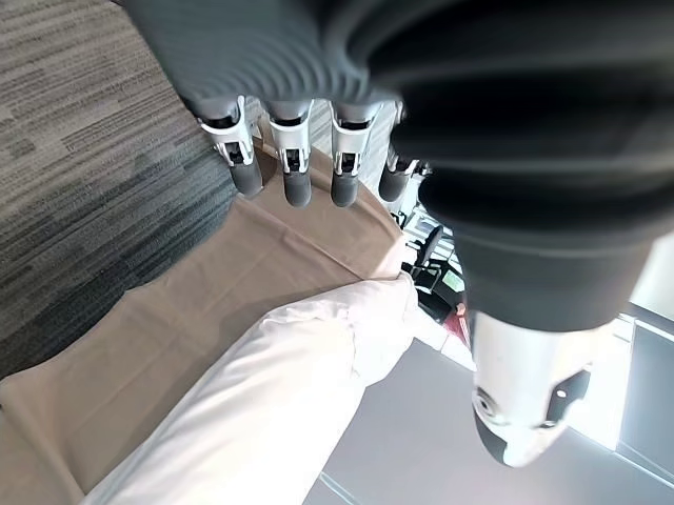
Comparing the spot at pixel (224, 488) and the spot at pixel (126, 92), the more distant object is the spot at pixel (126, 92).
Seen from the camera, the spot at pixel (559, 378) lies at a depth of 10.8 centimeters.
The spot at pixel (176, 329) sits 51.8 centimeters from the camera.
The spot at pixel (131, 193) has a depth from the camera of 70.4 centimeters.
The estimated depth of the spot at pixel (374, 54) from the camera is 6.2 centimeters.
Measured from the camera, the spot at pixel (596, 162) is 5.6 centimeters away.
